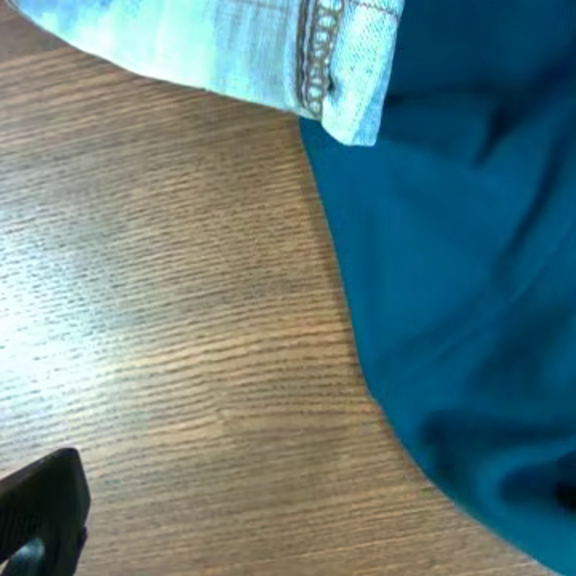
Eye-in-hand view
Input: how far ahead along the gripper direction is the blue garment near x=532, y=237
Output: To be level with the blue garment near x=532, y=237, the gripper must still advance 7.5 centimetres.
Input: Give me the range from the camera to the fabric near x=314, y=48.
Output: The fabric near x=314, y=48 lies at roughly 11.0 centimetres from the camera.
Input: Which way, and how far, should the hand shift sideways to be centered on the blue garment near x=532, y=237?
Output: The lateral offset of the blue garment near x=532, y=237 from the gripper fingertips is 5.5 centimetres to the right.
Input: With depth held fixed, what translation aligns the gripper with the fabric near x=314, y=48?
Output: The in-plane displacement between the gripper axis and the fabric near x=314, y=48 amounts to 0.7 centimetres to the left and 7.1 centimetres up.
Input: In the wrist camera, up or down from the end effector centerline, how far is the blue garment near x=532, y=237?
Output: The up/down offset of the blue garment near x=532, y=237 from the tool axis, in the end effector's frame, is 2.0 centimetres up.
